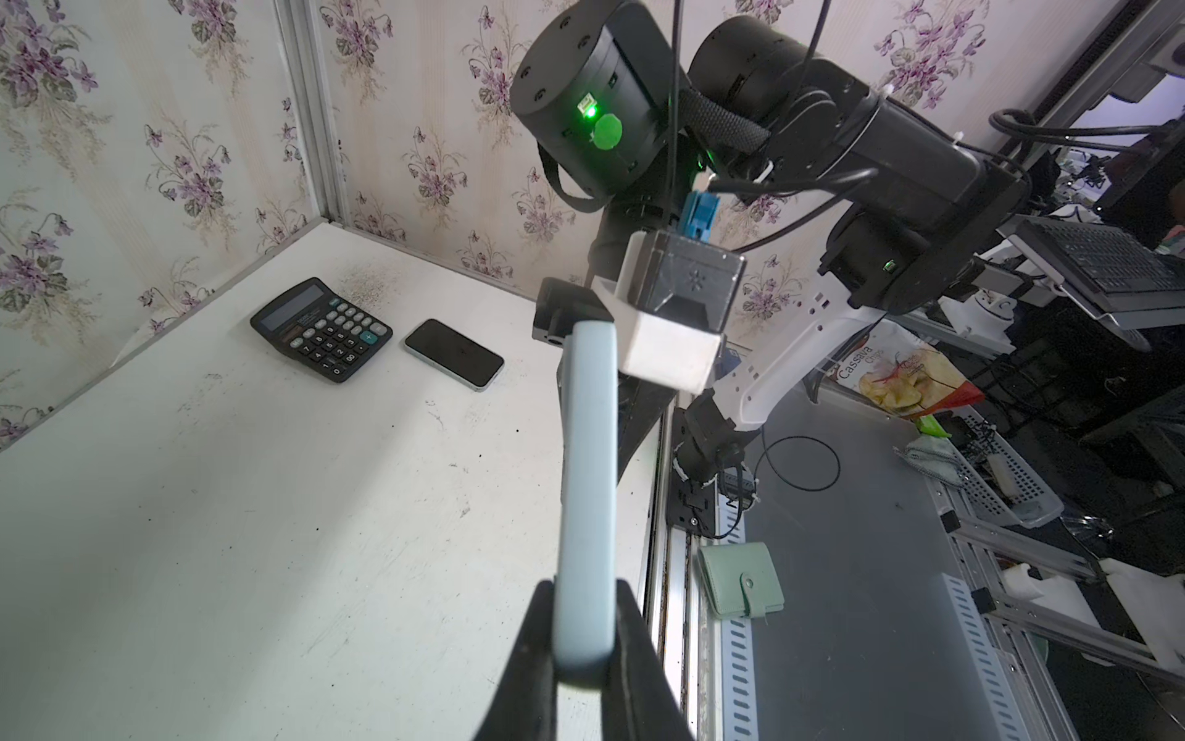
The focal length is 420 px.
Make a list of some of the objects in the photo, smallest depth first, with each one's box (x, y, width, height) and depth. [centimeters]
green wallet: [699, 542, 85, 77], 53.2 cm
black calculator: [250, 277, 141, 106], 60.5 cm
smartphone: [402, 319, 102, 72], 66.2 cm
white plastic basket: [952, 407, 112, 121], 113.9 cm

